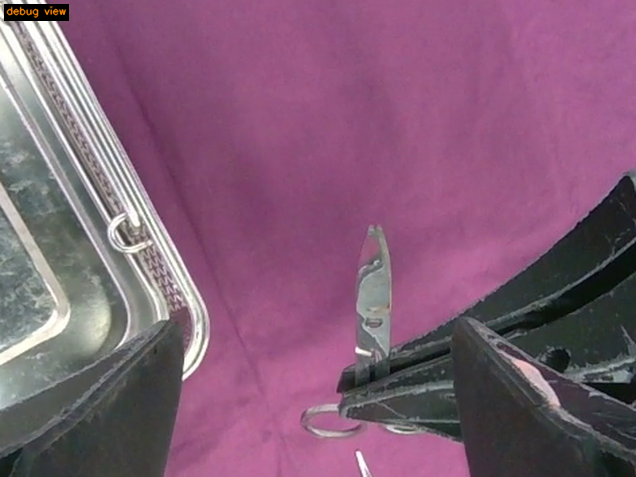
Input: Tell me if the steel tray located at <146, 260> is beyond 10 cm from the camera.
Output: Yes
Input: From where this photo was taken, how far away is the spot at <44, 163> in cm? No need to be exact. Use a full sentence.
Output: The spot at <44, 163> is at a depth of 28 cm.
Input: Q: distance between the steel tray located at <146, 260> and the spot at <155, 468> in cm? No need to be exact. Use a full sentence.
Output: The segment joining the steel tray located at <146, 260> and the spot at <155, 468> has a length of 14 cm.
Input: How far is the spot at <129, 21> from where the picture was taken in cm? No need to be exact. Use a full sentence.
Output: The spot at <129, 21> lies at roughly 32 cm from the camera.
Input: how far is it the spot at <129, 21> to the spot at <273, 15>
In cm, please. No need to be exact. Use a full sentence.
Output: The segment joining the spot at <129, 21> and the spot at <273, 15> has a length of 9 cm.
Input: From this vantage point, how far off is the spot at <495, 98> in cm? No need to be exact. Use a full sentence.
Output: From the lens, the spot at <495, 98> is about 45 cm away.
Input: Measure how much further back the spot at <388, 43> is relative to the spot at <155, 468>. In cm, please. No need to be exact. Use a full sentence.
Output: The spot at <388, 43> sits deeper in the scene than the spot at <155, 468>, by 28 cm.
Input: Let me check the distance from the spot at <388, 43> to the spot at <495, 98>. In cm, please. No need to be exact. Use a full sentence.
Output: The Euclidean distance from the spot at <388, 43> to the spot at <495, 98> measures 10 cm.
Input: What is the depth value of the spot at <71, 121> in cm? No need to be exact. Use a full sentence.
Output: Looking through the camera, the spot at <71, 121> is about 24 cm away.
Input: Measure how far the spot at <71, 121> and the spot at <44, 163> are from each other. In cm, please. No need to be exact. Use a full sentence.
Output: The 3D distance between the spot at <71, 121> and the spot at <44, 163> comes to 6 cm.
